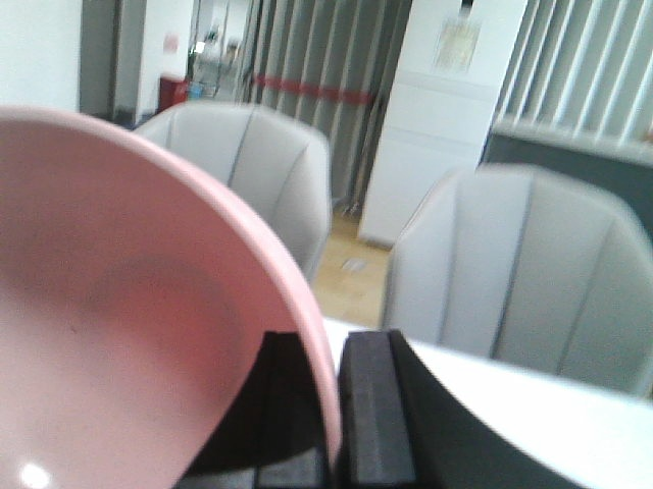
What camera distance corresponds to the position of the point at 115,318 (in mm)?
157

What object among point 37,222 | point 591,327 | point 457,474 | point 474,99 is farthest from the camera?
point 474,99

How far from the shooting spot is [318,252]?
89.1 cm

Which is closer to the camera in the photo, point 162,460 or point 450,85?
point 162,460

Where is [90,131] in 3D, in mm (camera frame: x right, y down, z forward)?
(-50, -21, 108)

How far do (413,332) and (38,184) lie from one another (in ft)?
2.760

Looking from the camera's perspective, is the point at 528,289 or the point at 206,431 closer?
the point at 206,431

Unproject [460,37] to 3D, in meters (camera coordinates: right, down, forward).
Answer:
(0.725, -1.037, 2.679)

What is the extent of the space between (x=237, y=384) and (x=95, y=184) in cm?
7.0

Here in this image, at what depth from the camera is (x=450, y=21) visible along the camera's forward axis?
2675 millimetres

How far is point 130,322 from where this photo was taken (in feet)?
0.514

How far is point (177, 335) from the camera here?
15.6 cm

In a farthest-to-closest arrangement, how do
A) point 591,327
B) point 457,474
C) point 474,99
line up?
point 474,99, point 591,327, point 457,474

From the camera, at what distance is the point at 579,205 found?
936mm

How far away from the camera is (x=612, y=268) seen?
34.65 inches

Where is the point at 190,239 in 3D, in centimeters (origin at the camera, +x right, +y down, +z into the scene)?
(-3.7, 0.2, 14.1)

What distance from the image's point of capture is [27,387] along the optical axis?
151 millimetres

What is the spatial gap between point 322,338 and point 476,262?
900 mm

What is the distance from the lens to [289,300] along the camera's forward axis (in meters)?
0.091

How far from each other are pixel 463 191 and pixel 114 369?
2.822ft

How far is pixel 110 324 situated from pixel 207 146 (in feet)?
3.037

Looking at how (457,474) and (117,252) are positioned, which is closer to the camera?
(457,474)

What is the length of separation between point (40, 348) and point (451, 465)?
0.134 metres
